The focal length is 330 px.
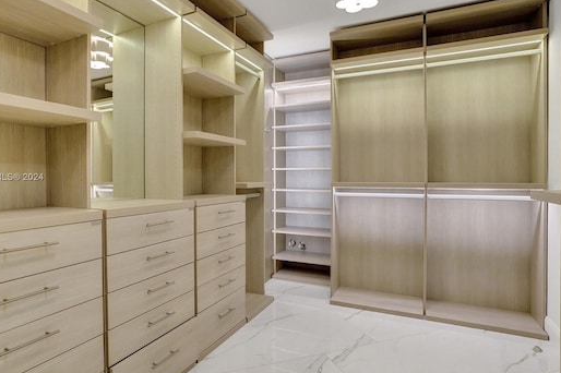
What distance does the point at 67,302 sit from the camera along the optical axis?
1276 mm

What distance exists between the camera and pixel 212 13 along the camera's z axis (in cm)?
266

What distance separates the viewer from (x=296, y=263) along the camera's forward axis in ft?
13.8

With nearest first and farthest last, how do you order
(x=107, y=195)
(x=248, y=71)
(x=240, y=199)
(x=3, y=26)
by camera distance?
(x=3, y=26) → (x=107, y=195) → (x=240, y=199) → (x=248, y=71)

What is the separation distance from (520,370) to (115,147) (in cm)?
289

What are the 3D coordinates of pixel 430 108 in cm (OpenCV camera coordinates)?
(138, -73, 315)

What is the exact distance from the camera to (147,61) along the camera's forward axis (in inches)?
84.0

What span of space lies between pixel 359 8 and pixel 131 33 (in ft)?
5.22

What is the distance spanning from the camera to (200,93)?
2.58m

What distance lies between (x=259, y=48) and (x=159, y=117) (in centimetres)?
156

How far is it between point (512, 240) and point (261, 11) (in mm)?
2882

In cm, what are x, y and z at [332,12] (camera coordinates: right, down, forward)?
(43, -146, 276)

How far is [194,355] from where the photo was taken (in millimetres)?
2016

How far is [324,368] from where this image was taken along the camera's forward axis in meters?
2.07

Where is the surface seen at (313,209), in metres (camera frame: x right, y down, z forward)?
(0.36, 0.26, 3.74)

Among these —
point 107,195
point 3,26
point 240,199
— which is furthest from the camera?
point 240,199

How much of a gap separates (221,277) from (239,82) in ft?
6.25

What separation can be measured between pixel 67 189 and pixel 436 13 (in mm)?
3018

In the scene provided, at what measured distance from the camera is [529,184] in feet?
8.64

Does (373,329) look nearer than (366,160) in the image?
Yes

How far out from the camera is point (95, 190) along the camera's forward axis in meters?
1.98

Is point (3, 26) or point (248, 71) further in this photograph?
point (248, 71)

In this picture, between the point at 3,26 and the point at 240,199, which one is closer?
the point at 3,26
